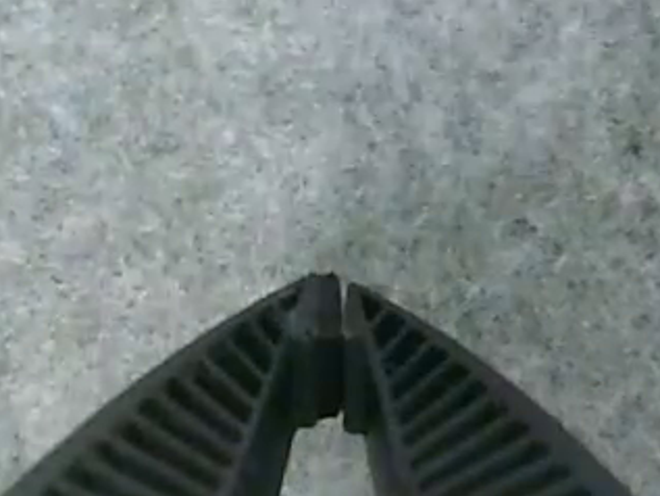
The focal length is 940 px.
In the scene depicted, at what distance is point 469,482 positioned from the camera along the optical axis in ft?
0.299

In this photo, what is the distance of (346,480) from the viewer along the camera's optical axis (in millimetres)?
138

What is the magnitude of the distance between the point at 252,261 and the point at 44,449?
0.040 meters

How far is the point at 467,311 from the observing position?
136 mm

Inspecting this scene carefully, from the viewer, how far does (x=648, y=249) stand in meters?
0.133

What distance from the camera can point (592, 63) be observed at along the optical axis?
5.25 inches

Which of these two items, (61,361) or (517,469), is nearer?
(517,469)

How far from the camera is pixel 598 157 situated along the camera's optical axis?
0.134 meters

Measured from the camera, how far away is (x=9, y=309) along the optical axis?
14.4 cm

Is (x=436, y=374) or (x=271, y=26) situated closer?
(x=436, y=374)

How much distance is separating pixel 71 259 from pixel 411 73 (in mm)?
57

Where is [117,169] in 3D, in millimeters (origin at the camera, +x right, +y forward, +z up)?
(-31, 142, 12)

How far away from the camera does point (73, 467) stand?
9.3cm

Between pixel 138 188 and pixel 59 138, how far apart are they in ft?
0.047

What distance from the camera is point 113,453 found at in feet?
0.314

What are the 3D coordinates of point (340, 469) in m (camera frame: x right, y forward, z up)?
(0.002, 0.138, -0.031)

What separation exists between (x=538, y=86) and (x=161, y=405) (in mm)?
70

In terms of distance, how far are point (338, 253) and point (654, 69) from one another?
0.176 feet

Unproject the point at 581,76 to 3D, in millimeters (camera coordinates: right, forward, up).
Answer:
(37, 134, 25)

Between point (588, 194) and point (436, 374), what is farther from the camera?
point (588, 194)
